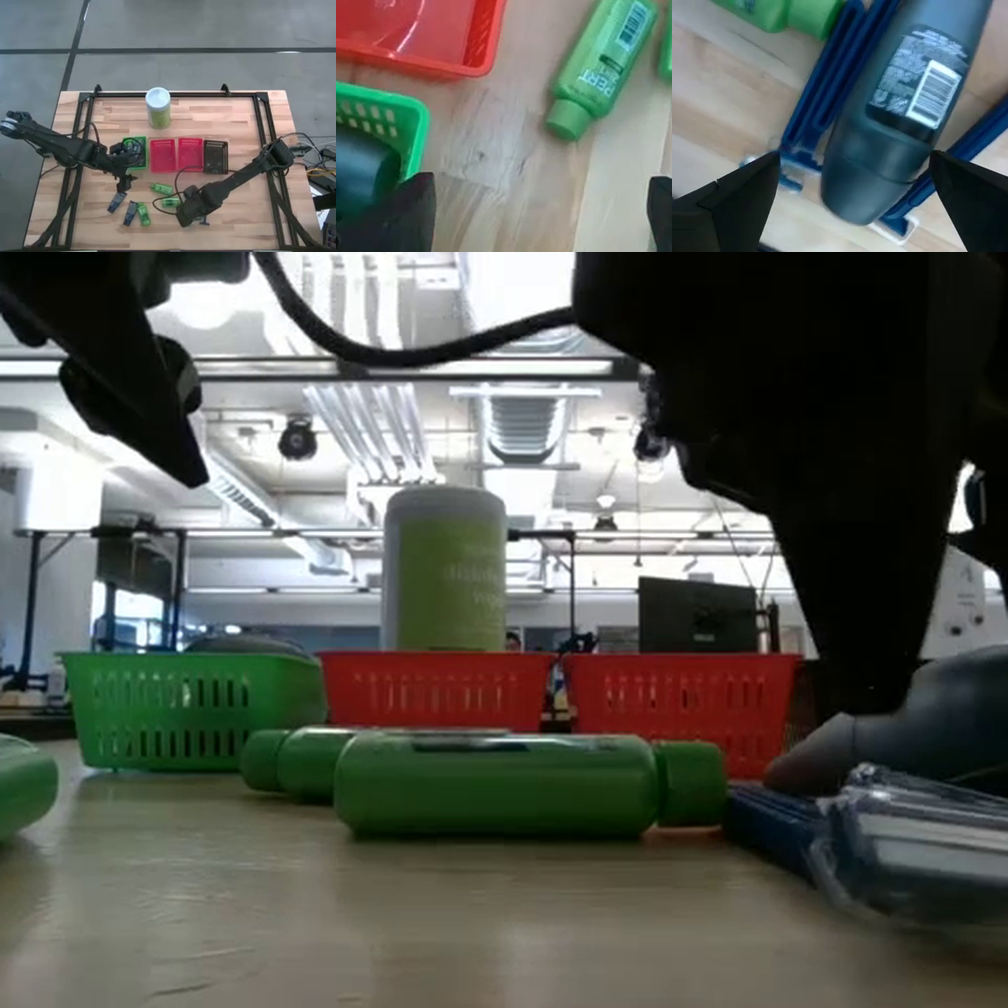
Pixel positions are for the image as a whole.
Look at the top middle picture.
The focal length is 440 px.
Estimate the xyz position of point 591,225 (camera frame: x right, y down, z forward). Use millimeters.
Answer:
(50, 57, 252)

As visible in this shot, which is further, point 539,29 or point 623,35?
point 539,29

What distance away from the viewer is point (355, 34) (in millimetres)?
253

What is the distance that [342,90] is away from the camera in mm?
190

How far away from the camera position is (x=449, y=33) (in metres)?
0.26

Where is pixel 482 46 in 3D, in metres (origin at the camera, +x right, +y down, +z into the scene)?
(-0.010, -0.039, 0.217)

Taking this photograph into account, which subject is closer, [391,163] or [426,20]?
[391,163]

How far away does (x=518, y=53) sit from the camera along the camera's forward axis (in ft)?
0.87

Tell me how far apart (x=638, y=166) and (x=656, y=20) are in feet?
0.31

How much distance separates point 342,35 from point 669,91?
20.1cm

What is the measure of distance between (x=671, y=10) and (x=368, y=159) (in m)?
0.20

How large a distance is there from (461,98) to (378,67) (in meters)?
0.05

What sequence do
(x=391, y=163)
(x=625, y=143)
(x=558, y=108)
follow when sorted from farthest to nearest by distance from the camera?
(x=625, y=143)
(x=558, y=108)
(x=391, y=163)

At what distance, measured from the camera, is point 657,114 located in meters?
0.27

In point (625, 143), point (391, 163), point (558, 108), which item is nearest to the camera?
point (391, 163)

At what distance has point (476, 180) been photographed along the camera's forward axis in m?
0.25

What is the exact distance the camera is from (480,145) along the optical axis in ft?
0.83

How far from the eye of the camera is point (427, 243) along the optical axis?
0.321ft

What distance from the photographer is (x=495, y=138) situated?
0.25m

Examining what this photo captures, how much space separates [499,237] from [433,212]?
14.7 centimetres

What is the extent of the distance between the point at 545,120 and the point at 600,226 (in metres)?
0.07

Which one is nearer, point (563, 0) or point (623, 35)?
point (623, 35)

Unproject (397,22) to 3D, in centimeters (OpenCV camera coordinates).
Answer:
(-6.3, -6.1, 25.8)
